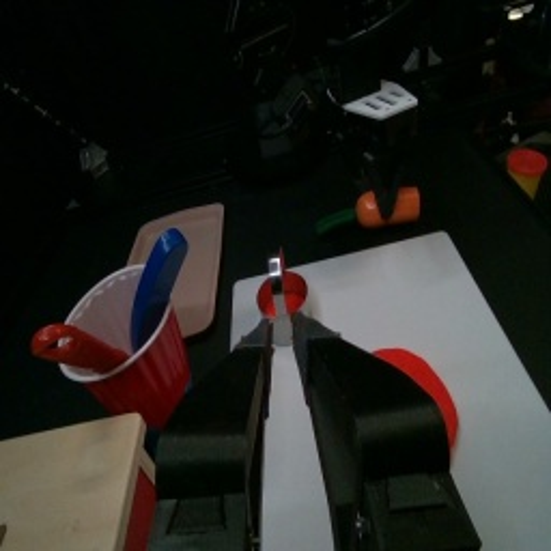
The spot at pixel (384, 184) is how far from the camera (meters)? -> 0.370 meters
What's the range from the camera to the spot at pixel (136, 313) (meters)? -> 0.261 meters
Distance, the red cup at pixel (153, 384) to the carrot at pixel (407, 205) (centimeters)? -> 31.3 centimeters
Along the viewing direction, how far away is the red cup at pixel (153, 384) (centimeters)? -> 26.2 centimeters
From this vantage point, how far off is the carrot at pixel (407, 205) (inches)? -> 15.7 inches
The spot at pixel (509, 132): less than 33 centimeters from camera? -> no
